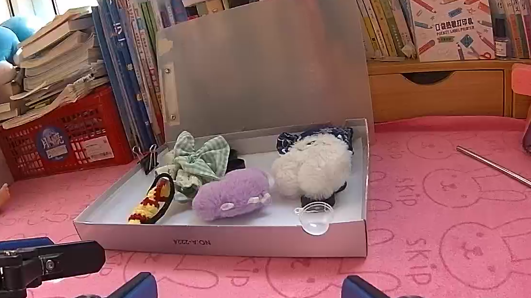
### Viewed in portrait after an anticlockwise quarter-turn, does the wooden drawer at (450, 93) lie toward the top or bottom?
top

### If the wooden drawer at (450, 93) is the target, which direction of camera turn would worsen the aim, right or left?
left

